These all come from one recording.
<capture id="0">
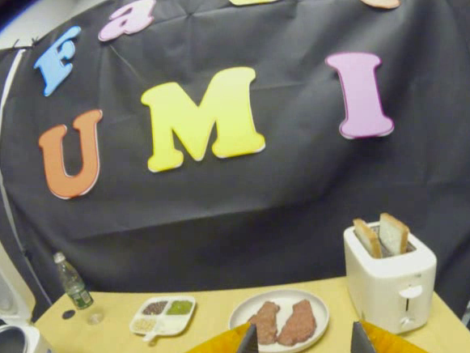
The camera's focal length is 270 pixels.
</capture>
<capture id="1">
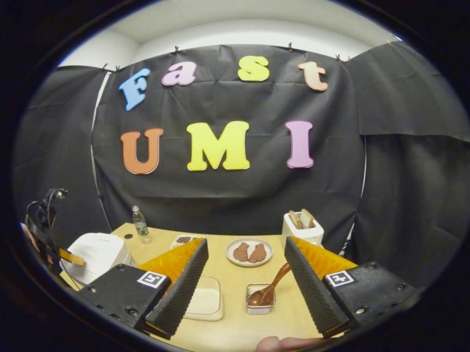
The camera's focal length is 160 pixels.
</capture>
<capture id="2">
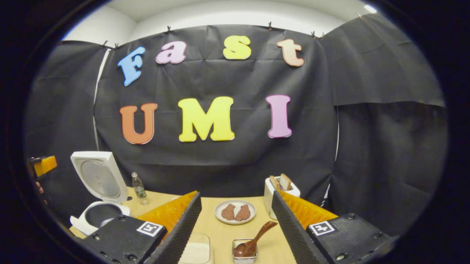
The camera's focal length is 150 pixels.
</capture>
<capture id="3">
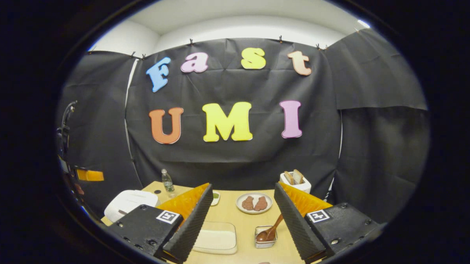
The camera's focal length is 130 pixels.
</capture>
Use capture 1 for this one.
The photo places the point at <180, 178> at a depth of 867 mm.
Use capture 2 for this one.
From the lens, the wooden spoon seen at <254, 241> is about 293 mm away.
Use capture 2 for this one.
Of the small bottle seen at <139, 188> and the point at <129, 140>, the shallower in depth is the small bottle seen at <139, 188>.
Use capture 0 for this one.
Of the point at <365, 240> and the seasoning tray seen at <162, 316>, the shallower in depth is the point at <365, 240>.
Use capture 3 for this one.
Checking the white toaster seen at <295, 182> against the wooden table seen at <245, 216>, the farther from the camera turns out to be the white toaster.
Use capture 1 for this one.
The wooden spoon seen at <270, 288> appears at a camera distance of 290 mm.
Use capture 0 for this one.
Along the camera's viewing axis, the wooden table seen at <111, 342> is 445 mm out.
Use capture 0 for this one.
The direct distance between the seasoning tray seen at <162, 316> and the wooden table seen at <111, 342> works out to 159 mm.
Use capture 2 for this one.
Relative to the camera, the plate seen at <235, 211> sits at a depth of 591 mm.
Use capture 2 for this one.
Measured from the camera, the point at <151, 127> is 831 mm away.
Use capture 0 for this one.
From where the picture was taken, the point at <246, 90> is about 726 mm away.
